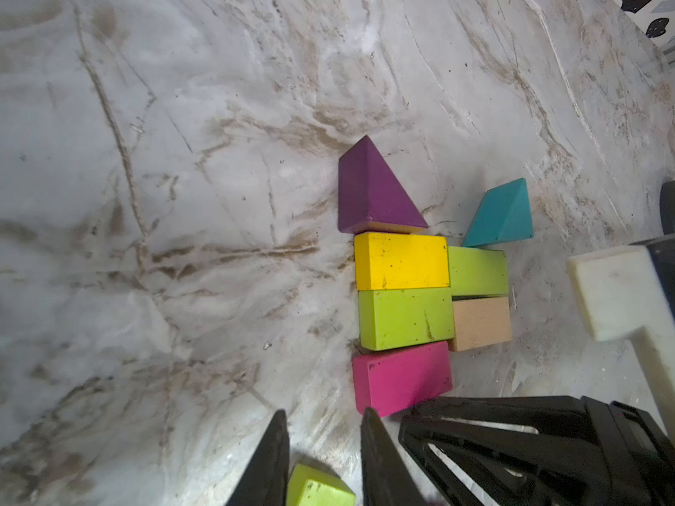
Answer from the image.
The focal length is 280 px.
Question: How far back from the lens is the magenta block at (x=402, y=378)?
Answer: roughly 0.154 m

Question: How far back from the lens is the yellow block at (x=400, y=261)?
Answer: roughly 0.163 m

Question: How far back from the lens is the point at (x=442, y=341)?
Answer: roughly 0.172 m

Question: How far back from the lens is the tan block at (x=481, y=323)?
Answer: roughly 0.192 m

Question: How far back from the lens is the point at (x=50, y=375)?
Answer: roughly 0.096 m

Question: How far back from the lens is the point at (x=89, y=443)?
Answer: roughly 0.099 m

